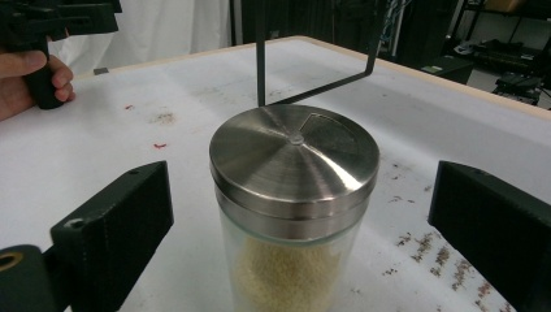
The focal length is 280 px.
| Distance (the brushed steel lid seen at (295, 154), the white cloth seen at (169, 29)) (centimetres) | 166 |
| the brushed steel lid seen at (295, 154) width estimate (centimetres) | 4 |
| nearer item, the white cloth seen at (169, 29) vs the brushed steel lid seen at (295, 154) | brushed steel lid |
